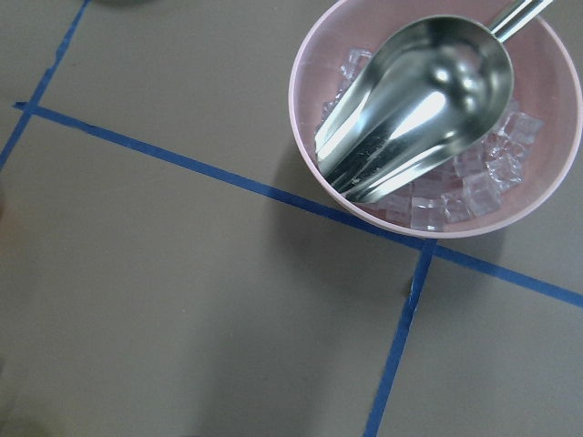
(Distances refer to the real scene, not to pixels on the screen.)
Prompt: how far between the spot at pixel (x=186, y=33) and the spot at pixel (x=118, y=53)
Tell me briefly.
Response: Around 71 mm, point to point.

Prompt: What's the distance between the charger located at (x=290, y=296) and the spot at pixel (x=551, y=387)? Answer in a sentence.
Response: I'd need a view that shows the charger, and this one doesn't.

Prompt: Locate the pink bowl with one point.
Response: (x=311, y=127)

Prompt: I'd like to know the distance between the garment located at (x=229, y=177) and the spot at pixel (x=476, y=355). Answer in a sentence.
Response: I'd need a view that shows the garment, and this one doesn't.

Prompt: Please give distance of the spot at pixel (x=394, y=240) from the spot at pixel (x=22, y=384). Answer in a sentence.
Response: I'd say 344 mm.

